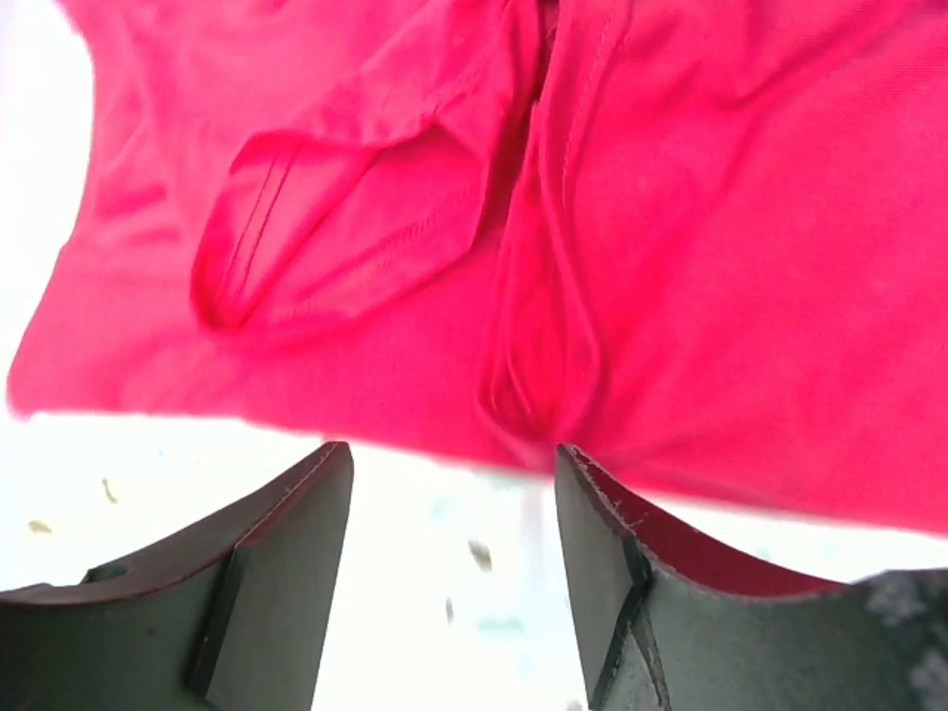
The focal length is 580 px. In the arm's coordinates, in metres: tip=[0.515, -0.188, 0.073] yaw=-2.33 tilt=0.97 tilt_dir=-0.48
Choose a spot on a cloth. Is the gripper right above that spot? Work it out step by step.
Cloth: pixel (489, 230)
Where the gripper would land: (503, 445)
Error right in the image ≈ -0.004 m
Error up in the image ≈ 0.071 m
Image right, in the arm's axes = (cos(yaw), sin(yaw)) = (cos(-2.33), sin(-2.33)) = (-0.688, -0.725)
Image up, in the arm's axes = (-sin(yaw), cos(yaw)) = (0.725, -0.688)
Move = error right * image right + error up * image up = -0.004 * (-0.688, -0.725) + 0.071 * (0.725, -0.688) = (0.054, -0.046) m
New position = tip + move = (0.515, -0.188) + (0.054, -0.046) = (0.569, -0.234) m
Length of the move = sqrt(0.054^2 + (-0.046)^2) = 0.071 m
Lined up (within 0.02 m)? 0.071 >= 0.02, so no
